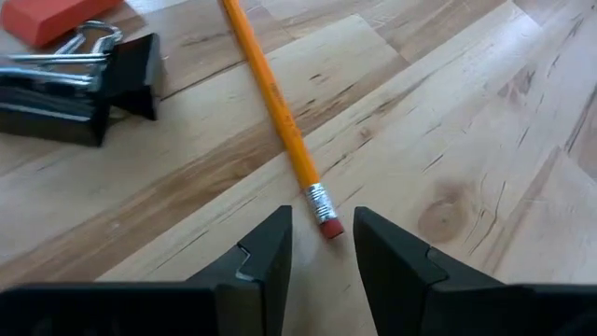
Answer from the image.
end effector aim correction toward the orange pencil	Left 0.7 centimeters, up 1.5 centimeters.
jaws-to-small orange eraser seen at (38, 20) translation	Left 10.0 centimeters, up 6.9 centimeters, forward 1.8 centimeters.
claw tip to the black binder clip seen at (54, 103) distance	9.7 centimeters.
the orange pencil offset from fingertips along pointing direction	0.9 centimeters.
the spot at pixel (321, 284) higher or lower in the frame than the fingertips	Lower.
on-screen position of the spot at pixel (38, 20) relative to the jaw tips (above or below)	Above.
